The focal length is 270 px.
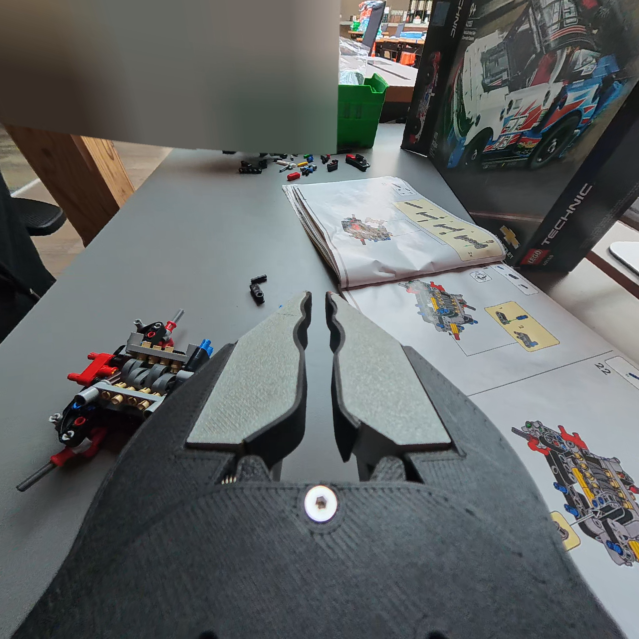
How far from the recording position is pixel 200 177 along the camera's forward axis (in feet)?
1.473

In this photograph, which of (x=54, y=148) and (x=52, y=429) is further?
(x=54, y=148)

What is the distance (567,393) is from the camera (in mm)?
191

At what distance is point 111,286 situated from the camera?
0.861 feet

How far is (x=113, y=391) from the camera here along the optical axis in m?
0.151

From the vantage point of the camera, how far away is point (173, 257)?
0.297 meters

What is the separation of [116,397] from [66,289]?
0.606 feet

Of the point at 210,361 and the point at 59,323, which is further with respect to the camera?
the point at 59,323

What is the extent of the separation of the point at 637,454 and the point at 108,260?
0.464 m

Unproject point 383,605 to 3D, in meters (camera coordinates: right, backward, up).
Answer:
(0.009, -0.039, -0.041)

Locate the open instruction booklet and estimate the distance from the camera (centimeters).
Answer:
(397, 235), 32.6 centimeters

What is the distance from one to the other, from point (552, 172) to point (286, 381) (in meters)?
0.322

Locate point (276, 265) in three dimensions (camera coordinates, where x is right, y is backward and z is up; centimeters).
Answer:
(-4.6, -29.1, 5.9)

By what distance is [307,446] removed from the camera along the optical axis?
16.7 centimetres

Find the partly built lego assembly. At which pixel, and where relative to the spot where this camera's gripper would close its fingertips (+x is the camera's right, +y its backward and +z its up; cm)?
(127, 376), offset (-11.5, -0.9, -4.9)

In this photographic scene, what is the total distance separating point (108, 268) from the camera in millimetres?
280

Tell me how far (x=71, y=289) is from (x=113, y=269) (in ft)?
0.132

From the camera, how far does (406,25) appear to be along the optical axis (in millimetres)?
4287

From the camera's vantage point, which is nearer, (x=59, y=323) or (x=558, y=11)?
(x=59, y=323)
